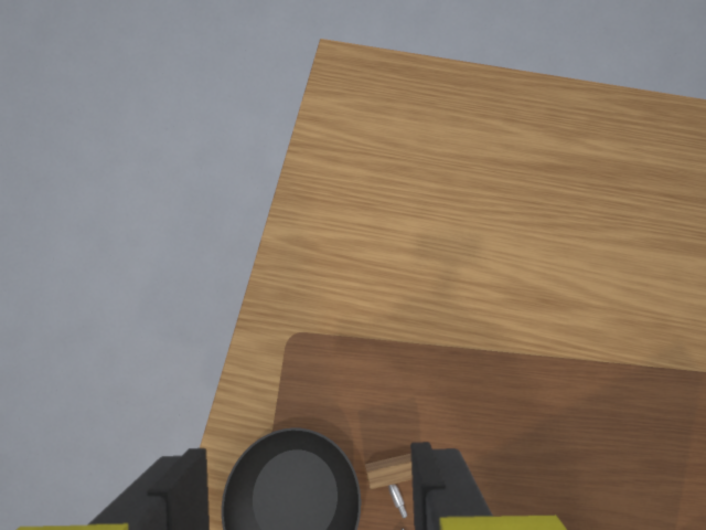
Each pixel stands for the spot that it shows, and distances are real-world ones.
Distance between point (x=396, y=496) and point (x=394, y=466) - 4 cm
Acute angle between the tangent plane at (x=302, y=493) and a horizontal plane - 0°
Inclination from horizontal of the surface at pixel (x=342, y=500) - 39°
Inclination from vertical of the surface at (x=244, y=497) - 49°
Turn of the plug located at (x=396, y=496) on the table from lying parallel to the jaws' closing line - 67°
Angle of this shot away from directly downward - 19°
